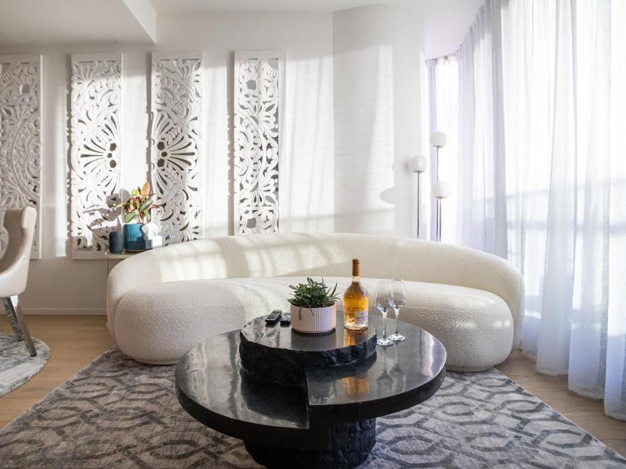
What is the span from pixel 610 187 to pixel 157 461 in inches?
91.6

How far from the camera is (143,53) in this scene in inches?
150

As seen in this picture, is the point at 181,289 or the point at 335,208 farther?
the point at 335,208

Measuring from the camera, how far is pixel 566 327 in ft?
8.02

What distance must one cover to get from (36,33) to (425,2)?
3.47 meters

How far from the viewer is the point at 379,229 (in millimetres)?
3736

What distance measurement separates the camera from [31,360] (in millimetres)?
2538

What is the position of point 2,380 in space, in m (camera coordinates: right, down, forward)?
(-1.72, 0.80, 2.22)

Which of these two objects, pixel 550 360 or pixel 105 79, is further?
pixel 105 79

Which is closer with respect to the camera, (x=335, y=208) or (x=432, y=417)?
(x=432, y=417)

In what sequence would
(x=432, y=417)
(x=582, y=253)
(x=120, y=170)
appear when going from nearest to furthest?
(x=432, y=417) < (x=582, y=253) < (x=120, y=170)

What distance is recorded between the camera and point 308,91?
381 cm

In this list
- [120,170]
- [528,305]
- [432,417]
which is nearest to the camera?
[432,417]

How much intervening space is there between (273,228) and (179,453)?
2.43 meters

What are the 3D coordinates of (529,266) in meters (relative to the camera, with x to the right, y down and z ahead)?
(1.48, 0.22, 2.87)

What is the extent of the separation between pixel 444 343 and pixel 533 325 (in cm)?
91

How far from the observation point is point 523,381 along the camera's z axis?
7.69 ft

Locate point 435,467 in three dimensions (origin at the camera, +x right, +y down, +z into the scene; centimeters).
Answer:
(43, 82, 146)

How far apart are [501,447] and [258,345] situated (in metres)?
1.03

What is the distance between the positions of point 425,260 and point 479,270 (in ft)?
1.47

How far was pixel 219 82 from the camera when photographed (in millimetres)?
3802

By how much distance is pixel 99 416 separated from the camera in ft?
5.91

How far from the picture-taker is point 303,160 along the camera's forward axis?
3807mm
